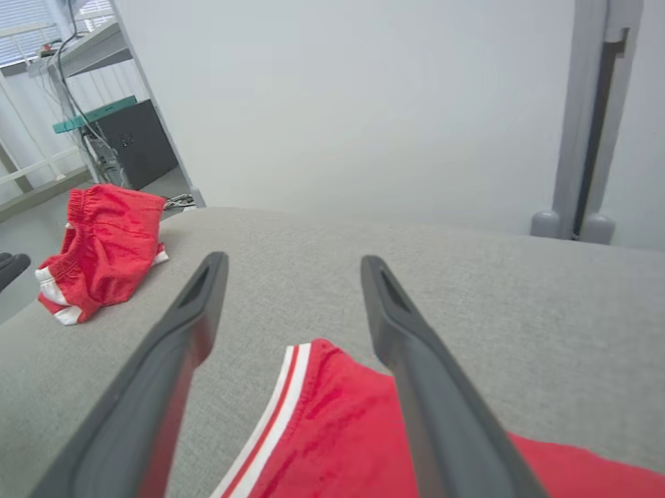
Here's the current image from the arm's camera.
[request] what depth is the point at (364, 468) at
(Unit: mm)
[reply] 161 millimetres.
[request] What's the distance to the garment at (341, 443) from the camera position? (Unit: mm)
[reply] 173 millimetres.
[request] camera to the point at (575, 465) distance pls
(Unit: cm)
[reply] 16.3 centimetres.
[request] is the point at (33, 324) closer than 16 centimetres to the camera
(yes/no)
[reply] No.
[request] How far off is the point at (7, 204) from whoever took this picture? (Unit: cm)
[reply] 234.1 centimetres.
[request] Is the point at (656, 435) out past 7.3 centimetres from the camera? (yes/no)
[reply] Yes.
